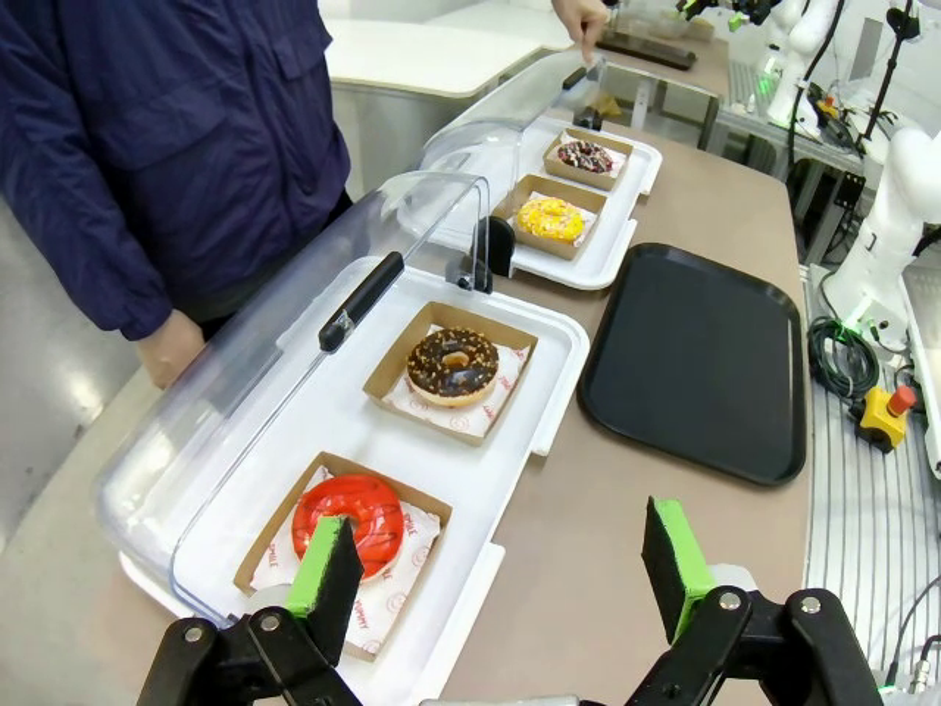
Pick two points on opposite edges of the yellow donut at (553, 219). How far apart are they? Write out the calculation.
Actual size ≈ 9.2 cm
Opposite edges: (517, 211), (584, 224)
Size in pixels = √((584 - 517)² + (224 - 211)²) = 68 px
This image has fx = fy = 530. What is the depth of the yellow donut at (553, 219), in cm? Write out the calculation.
Distance from the camera = focal length · actual size / size in pixels = 530 · 9.2 / 68 = 71.7 cm
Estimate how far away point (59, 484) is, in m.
1.27
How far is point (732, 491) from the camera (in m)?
0.47
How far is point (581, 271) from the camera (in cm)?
67.5
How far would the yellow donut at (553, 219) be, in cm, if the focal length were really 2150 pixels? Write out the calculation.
Distance from the camera = focal length · actual size / size in pixels = 2150 · 9.2 / 68 = 290.9 cm
